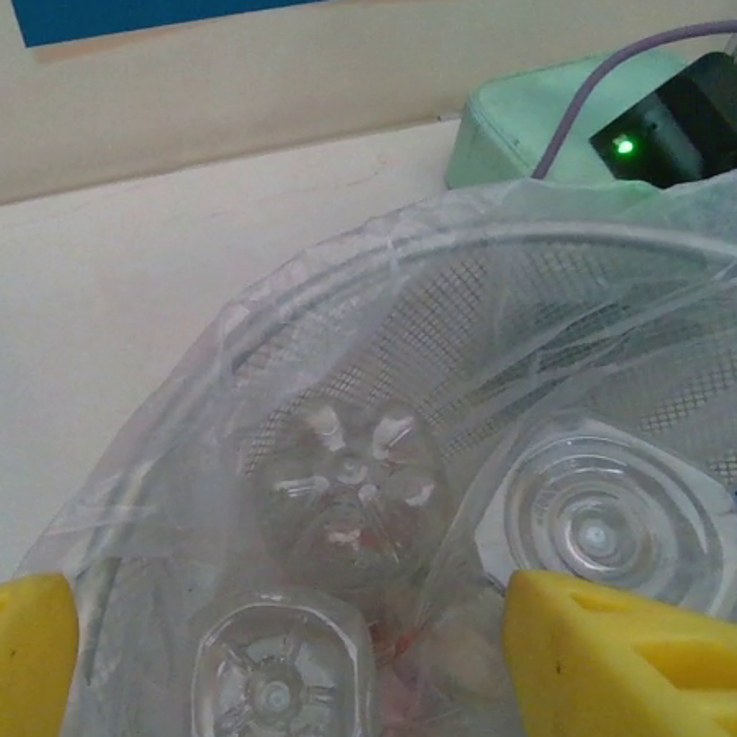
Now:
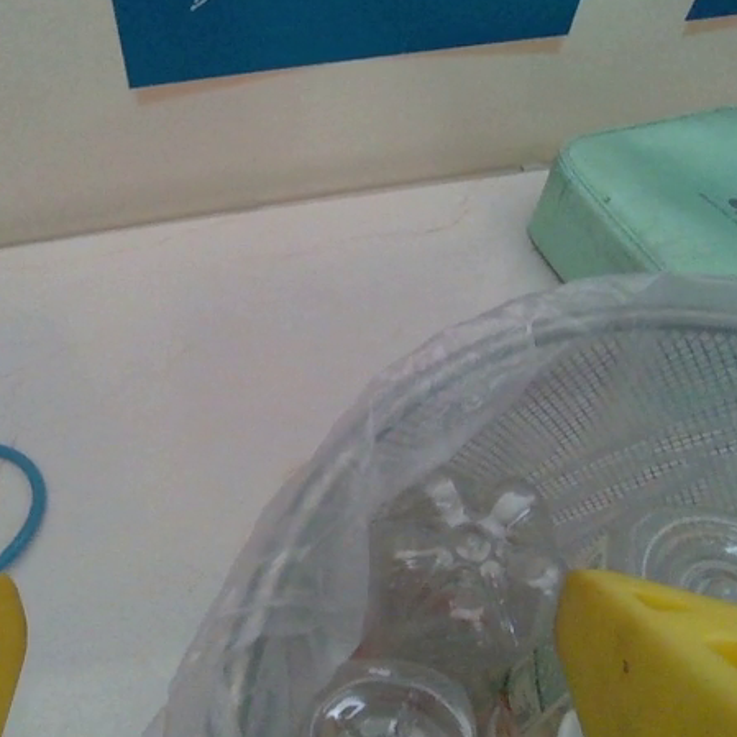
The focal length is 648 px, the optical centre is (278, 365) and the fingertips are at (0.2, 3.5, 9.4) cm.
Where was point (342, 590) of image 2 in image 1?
[210, 518]
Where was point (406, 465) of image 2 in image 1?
[273, 389]
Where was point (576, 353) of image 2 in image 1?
[447, 270]
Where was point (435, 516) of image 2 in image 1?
[318, 445]
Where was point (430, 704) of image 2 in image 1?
[317, 625]
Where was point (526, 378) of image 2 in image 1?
[392, 296]
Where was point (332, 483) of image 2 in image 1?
[189, 410]
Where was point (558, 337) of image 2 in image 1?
[427, 254]
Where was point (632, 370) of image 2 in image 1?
[506, 284]
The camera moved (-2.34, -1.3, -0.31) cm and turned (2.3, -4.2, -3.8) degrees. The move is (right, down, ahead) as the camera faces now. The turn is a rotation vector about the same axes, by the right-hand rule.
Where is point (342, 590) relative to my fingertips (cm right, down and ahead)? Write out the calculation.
Match in image 1: (210, 518)
Lens distortion: small
Without the rotation = (210, 518) rotated by (-2.3, 4.2, 3.8) degrees = (246, 541)
Parallax in x = 246 - 342 = -96 px
Pixels from centre = 246 - 278 = -32 px
Depth = (focal length × move right - pixels from centre × move ahead) / parallax = (648 × (-2.34) - (-32) × (-0.31)) / (-96) = (-1516.32 - 9.92) / (-96) = -1526.24 / (-96) = 15.9 cm
Right of the camera = (x - centre x) × depth / focal length = (342 - 278) × 15.9 / 648 = 1.6 cm
Down from the camera = (y - centre y) × depth / focal length = (590 - 365) × 15.9 / 648 = 5.5 cm
Offset = (right, down, depth) - fingertips = (1.6, 5.5, 15.9) - (0.2, 3.5, 9.4) = (1.4, 2.0, 6.5) cm
Between the fingers? no
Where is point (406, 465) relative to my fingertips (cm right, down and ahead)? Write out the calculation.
Match in image 1: (273, 389)
Lens distortion: small
Without the rotation = (273, 389) rotated by (-2.3, 4.2, 3.8) degrees = (318, 416)
Parallax in x = 318 - 406 = -88 px
Pixels from centre = 318 - 278 = 40 px
Depth = (focal length × move right - pixels from centre × move ahead) / parallax = (648 × (-2.34) - 40 × (-0.31)) / (-88) = (-1516.32 - (-12.4)) / (-88) = -1503.92 / (-88) = 17.1 cm
Right of the camera = (x - centre x) × depth / focal length = (406 - 278) × 17.1 / 648 = 3.4 cm
Down from the camera = (y - centre y) × depth / focal length = (465 - 365) × 17.1 / 648 = 2.6 cm
Offset = (right, down, depth) - fingertips = (3.4, 2.6, 17.1) - (0.2, 3.5, 9.4) = (3.2, -0.9, 7.7) cm
Between the fingers? no
